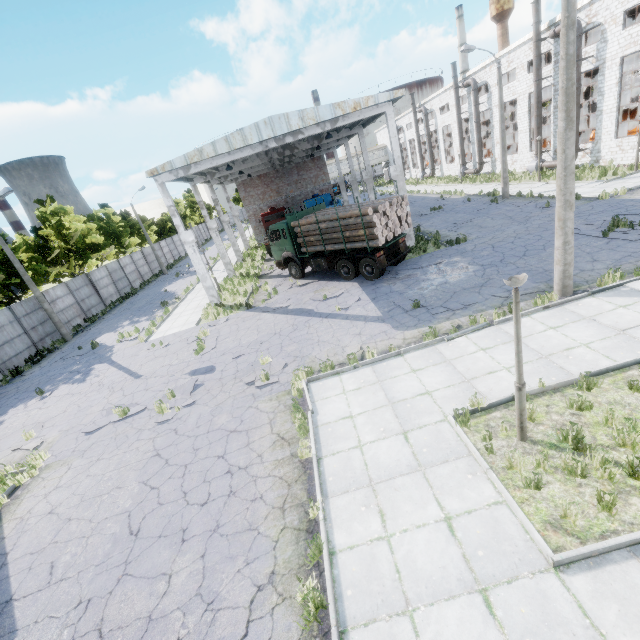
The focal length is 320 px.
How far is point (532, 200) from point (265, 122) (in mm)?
18093

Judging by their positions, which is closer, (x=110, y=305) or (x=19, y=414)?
(x=19, y=414)

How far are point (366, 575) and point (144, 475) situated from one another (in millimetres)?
6217

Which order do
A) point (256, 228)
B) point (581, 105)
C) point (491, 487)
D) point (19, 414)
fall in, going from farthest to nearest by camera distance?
point (581, 105) → point (256, 228) → point (19, 414) → point (491, 487)

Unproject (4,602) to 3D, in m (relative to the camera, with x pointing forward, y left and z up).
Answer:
(6.14, 6.05, -5.42)

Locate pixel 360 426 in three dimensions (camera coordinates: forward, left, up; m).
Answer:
(7.61, -0.96, -2.53)

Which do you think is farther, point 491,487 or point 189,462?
point 189,462

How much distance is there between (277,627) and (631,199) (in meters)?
23.0

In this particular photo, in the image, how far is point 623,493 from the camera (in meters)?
4.83

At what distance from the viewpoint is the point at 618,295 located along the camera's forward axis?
368 inches

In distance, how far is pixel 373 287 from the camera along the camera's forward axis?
15648mm

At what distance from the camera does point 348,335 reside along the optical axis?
39.1 ft

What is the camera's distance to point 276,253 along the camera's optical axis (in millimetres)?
20781

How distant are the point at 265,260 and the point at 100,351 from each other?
613 inches

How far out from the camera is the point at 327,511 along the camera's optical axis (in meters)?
5.92

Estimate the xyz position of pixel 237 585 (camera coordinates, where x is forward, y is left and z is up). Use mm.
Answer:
(5219, 1345, -4330)

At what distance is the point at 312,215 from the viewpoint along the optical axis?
18094 millimetres

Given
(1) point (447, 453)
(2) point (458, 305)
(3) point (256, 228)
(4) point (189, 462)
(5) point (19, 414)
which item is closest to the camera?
(1) point (447, 453)

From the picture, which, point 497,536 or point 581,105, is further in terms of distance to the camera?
point 581,105

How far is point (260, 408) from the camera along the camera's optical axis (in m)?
9.38

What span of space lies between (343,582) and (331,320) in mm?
9580

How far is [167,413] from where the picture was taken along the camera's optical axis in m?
10.6

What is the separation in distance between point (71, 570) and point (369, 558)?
5.98 metres
